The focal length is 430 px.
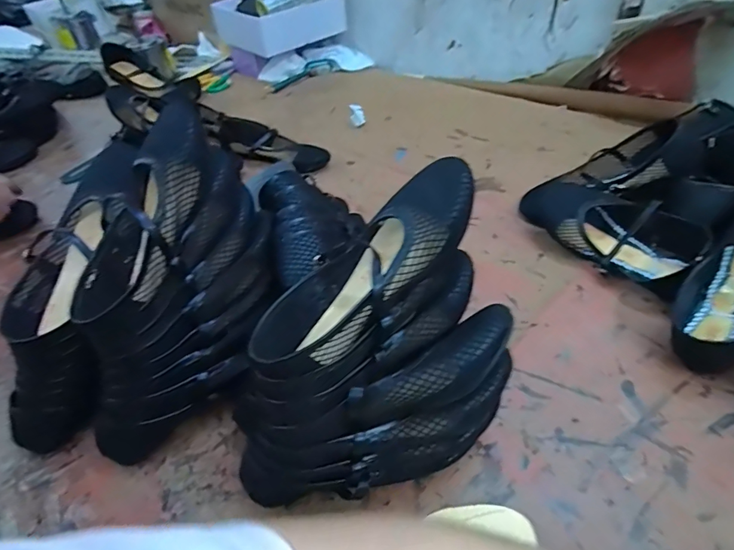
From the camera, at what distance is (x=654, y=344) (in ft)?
1.61

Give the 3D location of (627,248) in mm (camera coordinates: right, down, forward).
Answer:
(351, -35, 578)

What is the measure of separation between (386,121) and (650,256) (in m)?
0.65

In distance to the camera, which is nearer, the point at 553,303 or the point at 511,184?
the point at 553,303

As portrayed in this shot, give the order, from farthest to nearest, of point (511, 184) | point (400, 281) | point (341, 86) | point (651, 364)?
point (341, 86) → point (511, 184) → point (651, 364) → point (400, 281)

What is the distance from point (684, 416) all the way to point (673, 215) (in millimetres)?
238

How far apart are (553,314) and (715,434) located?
0.19 metres

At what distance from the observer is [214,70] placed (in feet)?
4.21

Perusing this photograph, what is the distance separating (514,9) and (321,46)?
55.1 cm

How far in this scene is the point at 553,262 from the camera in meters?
0.61

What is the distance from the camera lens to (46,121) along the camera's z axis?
3.472 ft

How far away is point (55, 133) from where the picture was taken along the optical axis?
1.07 metres

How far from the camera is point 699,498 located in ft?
1.24

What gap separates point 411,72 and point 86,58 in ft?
3.65

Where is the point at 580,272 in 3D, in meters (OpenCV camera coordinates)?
(0.288, -0.003, 0.580)

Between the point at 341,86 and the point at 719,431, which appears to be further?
the point at 341,86

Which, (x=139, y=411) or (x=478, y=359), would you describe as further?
(x=139, y=411)

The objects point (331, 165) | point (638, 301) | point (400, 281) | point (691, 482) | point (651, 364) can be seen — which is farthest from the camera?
point (331, 165)

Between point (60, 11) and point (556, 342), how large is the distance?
2079 mm

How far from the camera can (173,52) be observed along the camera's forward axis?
1.35m

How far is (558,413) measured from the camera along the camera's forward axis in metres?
0.44

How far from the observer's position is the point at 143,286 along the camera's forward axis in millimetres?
392

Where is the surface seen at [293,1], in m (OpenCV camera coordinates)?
(-0.194, -0.725, 1.137)
